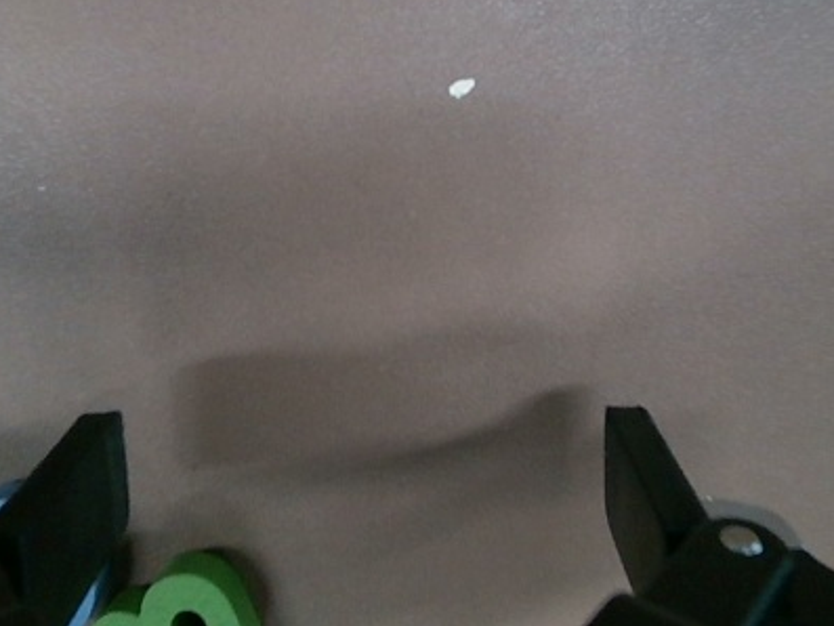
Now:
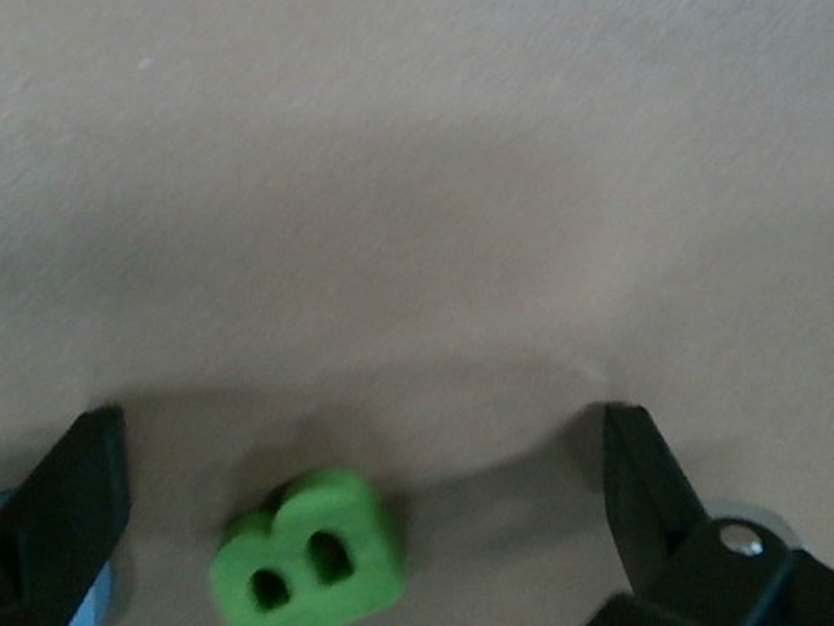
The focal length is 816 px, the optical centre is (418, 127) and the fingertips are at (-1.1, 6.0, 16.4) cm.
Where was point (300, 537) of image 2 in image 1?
[164, 616]
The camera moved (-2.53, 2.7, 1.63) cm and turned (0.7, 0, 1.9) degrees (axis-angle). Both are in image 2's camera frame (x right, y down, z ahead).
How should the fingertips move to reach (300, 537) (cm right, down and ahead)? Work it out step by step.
In image 1: (164, 616)
Lens distortion: small
With the camera's turn undone = (164, 616) rotated by (-0.7, 0, -1.9) degrees = (179, 638)
Disparity in x = 179 - 300 = -121 px
Pixels from centre = 179 - 418 = -239 px
Depth = (focal length * move right - pixels from centre * move ahead) / disparity = (816 * (-2.53) - (-239) * 1.63) / (-121) = (-2064.48 - (-389.57)) / (-121) = -1674.91 / (-121) = 13.8 cm
Right of the camera = (x - centre x) * depth / focal length = (300 - 418) * 13.8 / 816 = -2.0 cm
Down from the camera = (y - centre y) * depth / focal length = (537 - 127) * 13.8 / 816 = 6.9 cm
Offset = (right, down, depth) - fingertips = (-2.0, 6.9, 13.8) - (-1.1, 6.0, 16.4) = (-0.9, 0.9, -2.6) cm
If I closed now, would that point be between the fingertips? maybe
